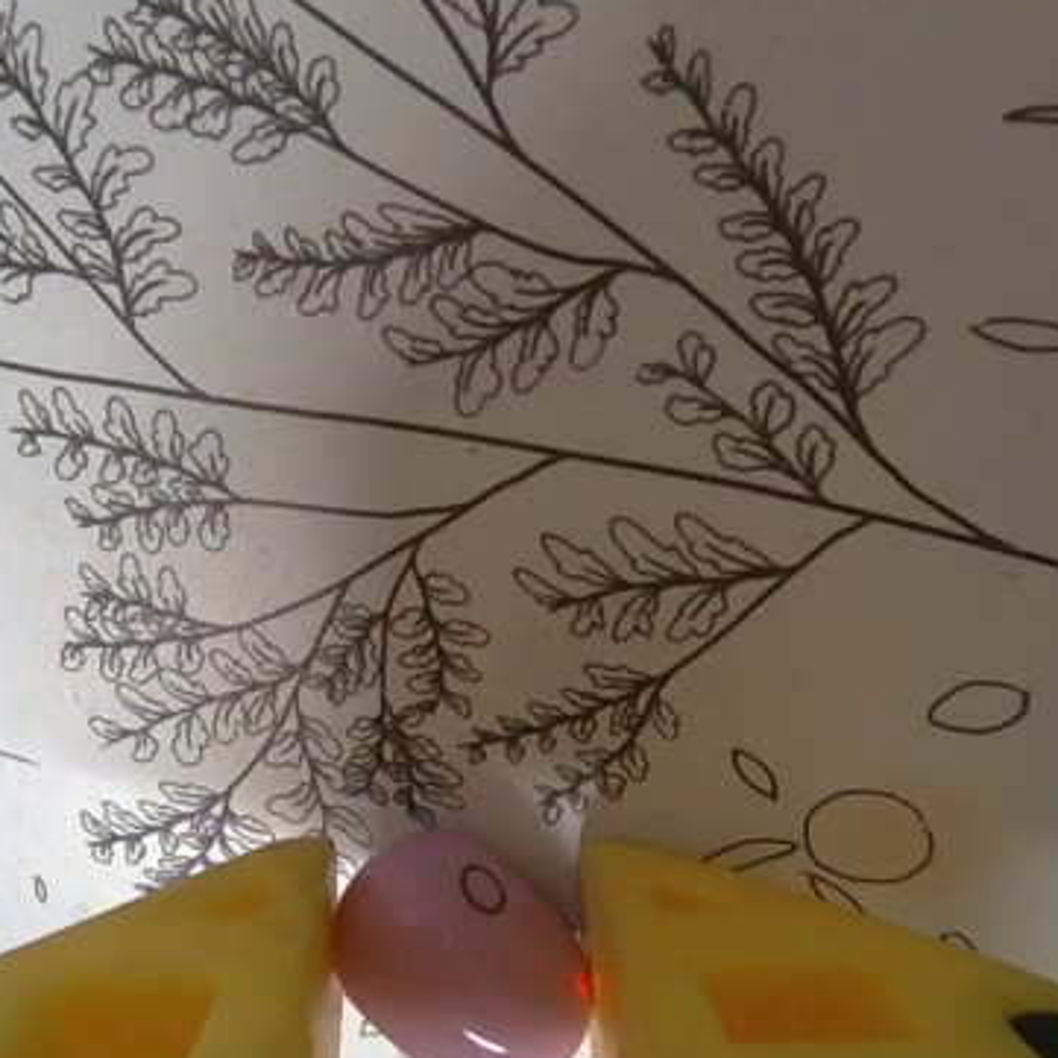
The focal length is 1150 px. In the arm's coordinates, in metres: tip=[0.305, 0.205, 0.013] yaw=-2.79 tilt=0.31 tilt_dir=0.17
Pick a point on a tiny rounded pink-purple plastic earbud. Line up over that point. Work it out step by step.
Tiny rounded pink-purple plastic earbud: pixel (455, 956)
Going straight down, the gripper lands at: (462, 892)
Gap right in the image ≈ 0.002 m
Gap up in the image ≈ -0.001 m
Image right, in the arm's axes = (cos(yaw), sin(yaw)) = (cos(-2.79), sin(-2.79)) = (-0.939, -0.344)
Image up, in the arm's axes = (-sin(yaw), cos(yaw)) = (0.344, -0.939)
Move = gap right · image right + gap up · image up = 0.002 · (-0.939, -0.344) + (-0.001) · (0.344, -0.939) = (-0.002, 0.000) m
New position = tip + move = (0.305, 0.205) + (-0.002, 0.000) = (0.303, 0.205) m
Length of the move = √((-0.002)² + 0.000²) = 0.002 m
Lined up to begin with (within 0.02 m)? 0.002 < 0.02, so yes
